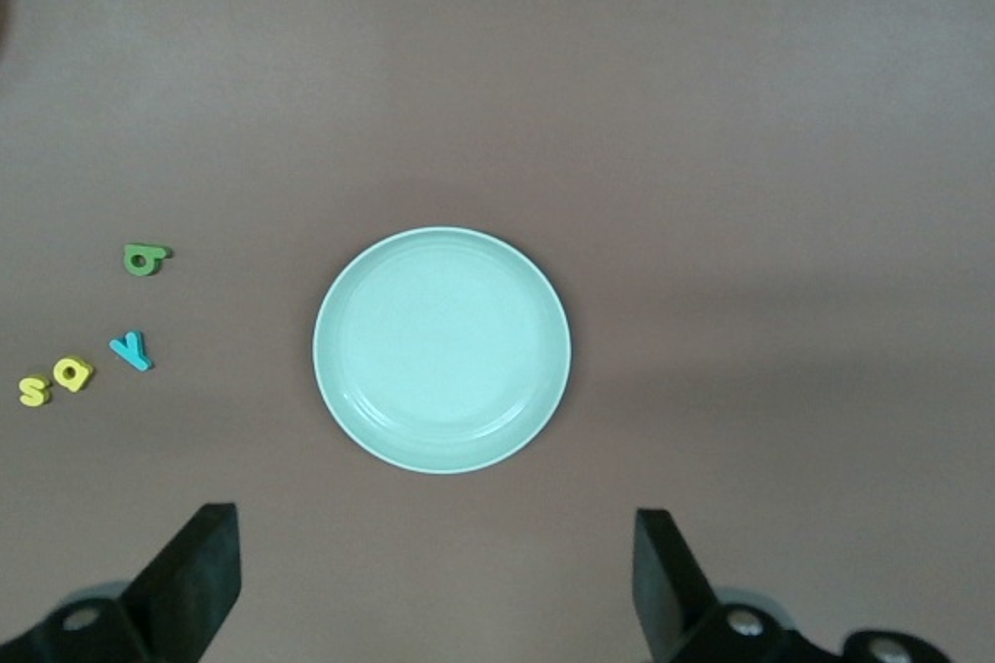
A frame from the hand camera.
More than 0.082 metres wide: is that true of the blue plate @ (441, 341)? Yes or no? yes
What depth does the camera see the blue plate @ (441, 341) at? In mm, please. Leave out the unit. 537
